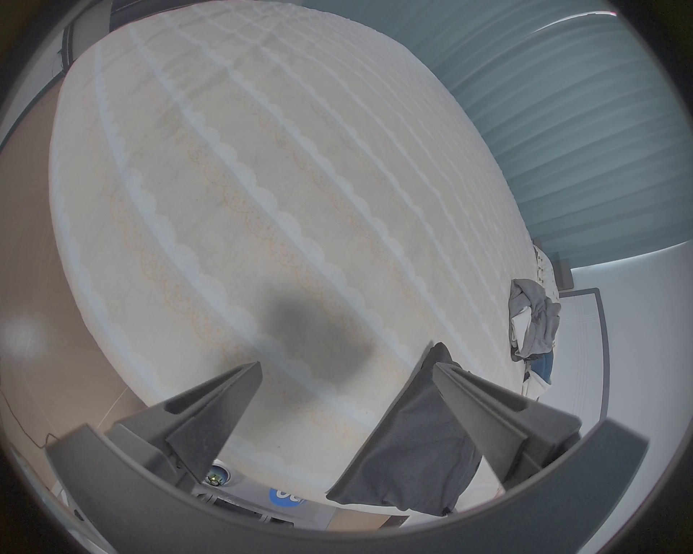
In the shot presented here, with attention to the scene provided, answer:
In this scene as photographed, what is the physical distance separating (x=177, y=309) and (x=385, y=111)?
38.9 centimetres

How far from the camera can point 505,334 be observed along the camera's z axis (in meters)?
0.369

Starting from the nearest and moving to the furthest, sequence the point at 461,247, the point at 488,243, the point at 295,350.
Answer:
the point at 295,350 < the point at 461,247 < the point at 488,243

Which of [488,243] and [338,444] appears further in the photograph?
[488,243]

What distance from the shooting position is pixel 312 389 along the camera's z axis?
5.33 inches

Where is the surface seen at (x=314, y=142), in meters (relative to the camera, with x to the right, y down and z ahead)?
(-0.032, -0.143, 0.173)

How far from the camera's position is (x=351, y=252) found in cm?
17.4

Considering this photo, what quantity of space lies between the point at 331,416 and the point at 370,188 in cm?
23.2

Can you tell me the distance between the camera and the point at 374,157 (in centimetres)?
21.4

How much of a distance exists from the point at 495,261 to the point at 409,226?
0.328 metres

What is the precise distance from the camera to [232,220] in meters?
0.125

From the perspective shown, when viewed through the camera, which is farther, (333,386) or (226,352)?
(333,386)

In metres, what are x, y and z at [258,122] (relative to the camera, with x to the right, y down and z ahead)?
(-0.086, -0.153, 0.143)

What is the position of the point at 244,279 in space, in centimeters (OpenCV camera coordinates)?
(-7.1, 0.2, 12.5)

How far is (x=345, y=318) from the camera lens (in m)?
0.161

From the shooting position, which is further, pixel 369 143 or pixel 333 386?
pixel 369 143

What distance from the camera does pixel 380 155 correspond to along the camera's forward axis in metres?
0.222

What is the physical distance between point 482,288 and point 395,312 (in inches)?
9.62

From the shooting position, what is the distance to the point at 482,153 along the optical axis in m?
0.596

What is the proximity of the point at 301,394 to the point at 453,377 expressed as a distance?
112 mm

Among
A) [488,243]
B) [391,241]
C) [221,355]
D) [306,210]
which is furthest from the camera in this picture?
[488,243]

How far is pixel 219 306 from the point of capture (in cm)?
11.3

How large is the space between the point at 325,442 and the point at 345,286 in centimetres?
14.1
